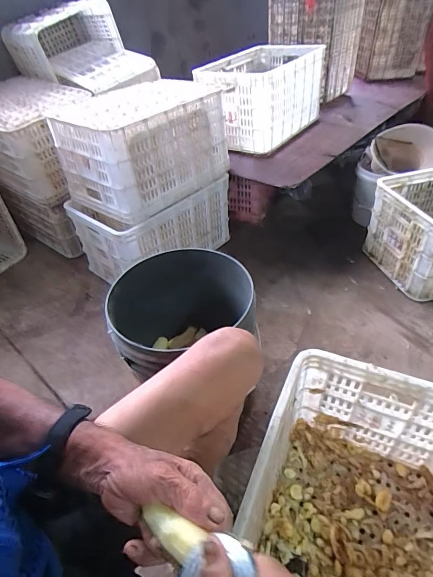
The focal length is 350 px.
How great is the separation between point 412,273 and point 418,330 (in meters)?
0.202

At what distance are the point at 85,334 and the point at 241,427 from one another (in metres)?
0.606

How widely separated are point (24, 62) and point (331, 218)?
1486 mm

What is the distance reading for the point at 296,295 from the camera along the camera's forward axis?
1.242m

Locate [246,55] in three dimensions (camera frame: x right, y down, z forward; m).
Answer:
(0.139, -1.074, 1.613)

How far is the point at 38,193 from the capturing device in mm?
1291

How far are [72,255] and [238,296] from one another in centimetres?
97.6

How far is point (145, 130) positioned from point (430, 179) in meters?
1.035

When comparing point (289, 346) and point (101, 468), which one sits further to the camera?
point (289, 346)

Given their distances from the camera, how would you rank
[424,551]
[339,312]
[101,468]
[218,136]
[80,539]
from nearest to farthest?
[101,468] < [80,539] < [424,551] < [339,312] < [218,136]

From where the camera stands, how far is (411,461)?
0.779m

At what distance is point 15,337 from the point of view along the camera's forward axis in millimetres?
1205

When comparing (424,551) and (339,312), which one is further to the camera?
(339,312)

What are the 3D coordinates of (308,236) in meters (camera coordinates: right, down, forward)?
(0.399, -0.225, 1.519)

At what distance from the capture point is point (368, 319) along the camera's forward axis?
3.729ft

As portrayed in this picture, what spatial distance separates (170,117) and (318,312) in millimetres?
788

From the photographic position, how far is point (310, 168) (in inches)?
51.82

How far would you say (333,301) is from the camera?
3.975 ft

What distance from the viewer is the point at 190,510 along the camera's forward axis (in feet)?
0.964

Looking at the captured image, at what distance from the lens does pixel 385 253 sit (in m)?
1.287

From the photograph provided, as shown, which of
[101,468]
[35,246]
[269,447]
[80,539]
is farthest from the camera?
[35,246]

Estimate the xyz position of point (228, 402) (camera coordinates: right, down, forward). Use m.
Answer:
(0.017, 0.160, 0.489)

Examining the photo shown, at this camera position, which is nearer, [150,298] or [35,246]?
[150,298]
